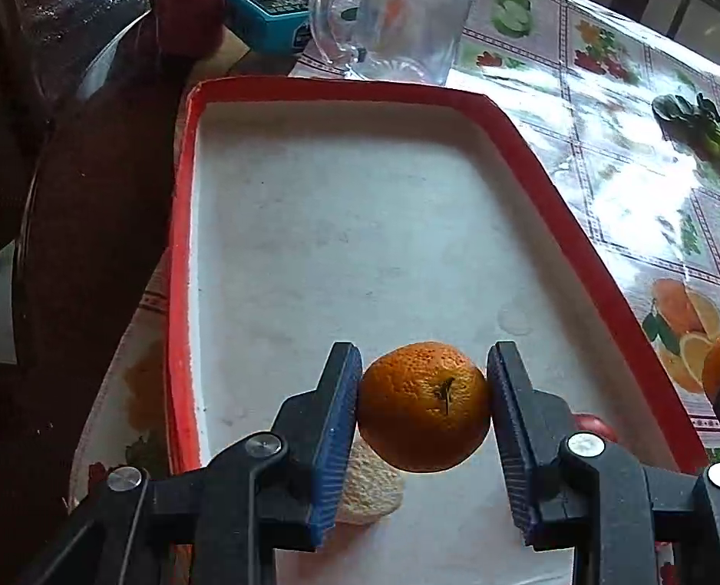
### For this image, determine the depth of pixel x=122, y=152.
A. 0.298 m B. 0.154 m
A. 0.298 m

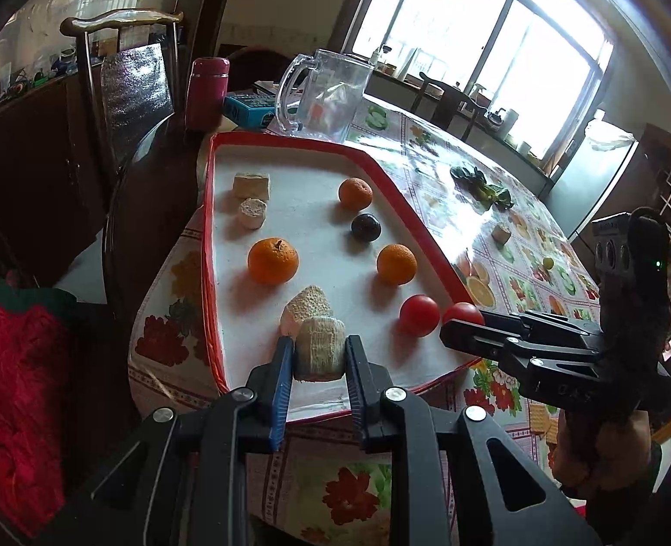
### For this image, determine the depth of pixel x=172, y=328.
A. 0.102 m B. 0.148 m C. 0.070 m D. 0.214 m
B. 0.148 m

